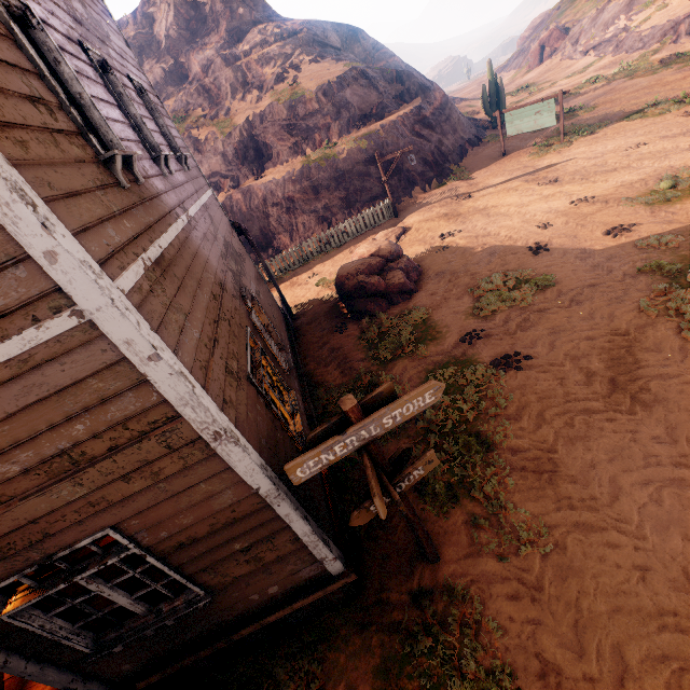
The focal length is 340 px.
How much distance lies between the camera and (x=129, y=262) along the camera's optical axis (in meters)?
2.70

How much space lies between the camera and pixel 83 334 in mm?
2229

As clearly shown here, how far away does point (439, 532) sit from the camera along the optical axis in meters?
5.11

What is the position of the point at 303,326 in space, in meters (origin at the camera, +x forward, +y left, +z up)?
(12.08, 1.45, 0.66)

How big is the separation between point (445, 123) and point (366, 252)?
16158 mm

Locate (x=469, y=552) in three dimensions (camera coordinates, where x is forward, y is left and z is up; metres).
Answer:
(4.76, -1.72, -2.86)

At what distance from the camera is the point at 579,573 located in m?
4.16

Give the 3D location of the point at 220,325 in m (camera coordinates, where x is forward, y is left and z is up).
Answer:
(4.12, 1.49, 0.24)

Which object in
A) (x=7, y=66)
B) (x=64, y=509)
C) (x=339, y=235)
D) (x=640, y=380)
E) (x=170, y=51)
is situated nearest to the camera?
(x=7, y=66)

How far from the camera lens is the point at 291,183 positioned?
739 inches

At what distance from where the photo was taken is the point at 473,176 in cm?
1811

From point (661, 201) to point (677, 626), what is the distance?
1085 centimetres

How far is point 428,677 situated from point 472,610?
869mm

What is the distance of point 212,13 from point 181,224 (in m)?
41.8

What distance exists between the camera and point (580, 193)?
39.2ft

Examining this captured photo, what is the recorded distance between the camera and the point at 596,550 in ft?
13.9

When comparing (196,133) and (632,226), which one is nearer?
(632,226)

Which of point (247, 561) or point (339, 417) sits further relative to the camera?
point (247, 561)

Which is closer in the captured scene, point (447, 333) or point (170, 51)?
point (447, 333)

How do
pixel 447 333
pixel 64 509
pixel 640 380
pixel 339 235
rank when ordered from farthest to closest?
pixel 339 235 > pixel 447 333 > pixel 640 380 > pixel 64 509

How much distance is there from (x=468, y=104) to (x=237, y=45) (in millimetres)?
23358

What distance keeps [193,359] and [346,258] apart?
1352 cm

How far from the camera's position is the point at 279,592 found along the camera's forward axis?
4152mm
